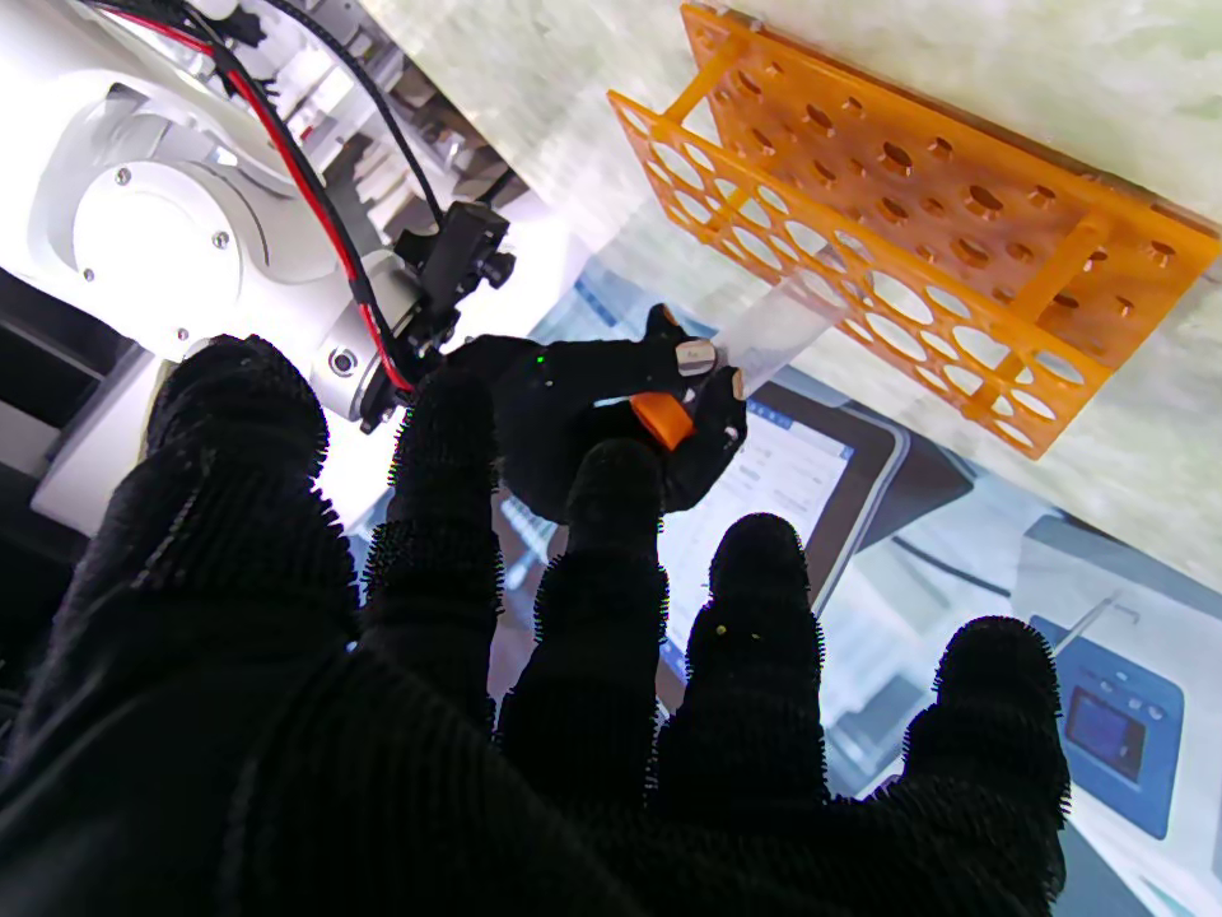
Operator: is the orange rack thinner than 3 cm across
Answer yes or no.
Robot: no
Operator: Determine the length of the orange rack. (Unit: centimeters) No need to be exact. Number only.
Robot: 20
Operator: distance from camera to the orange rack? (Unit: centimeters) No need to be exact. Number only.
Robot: 27
